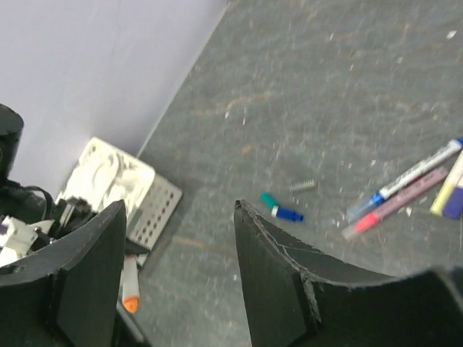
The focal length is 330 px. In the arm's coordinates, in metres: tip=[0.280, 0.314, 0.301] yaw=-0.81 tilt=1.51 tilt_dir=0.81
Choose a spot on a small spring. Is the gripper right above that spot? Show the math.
Small spring: at (308, 184)
Going straight down, the gripper lands at: (370, 311)
Offset right in the picture: about -0.027 m
Offset up in the picture: about 0.159 m
Picture right, in the arm's axes = (cos(yaw), sin(yaw)) = (cos(-0.81), sin(-0.81)) = (0.689, -0.724)
Picture up, in the arm's axes = (-sin(yaw), cos(yaw)) = (0.724, 0.689)
Move = offset right * picture right + offset up * picture up = -0.027 * (0.689, -0.724) + 0.159 * (0.724, 0.689) = (0.097, 0.129) m
New position = tip + move = (0.280, 0.314) + (0.097, 0.129) = (0.377, 0.443) m
Distance to move = sqrt(0.097^2 + 0.129^2) = 0.161 m
Lined up (within 0.02 m)? 0.161 >= 0.02, so no
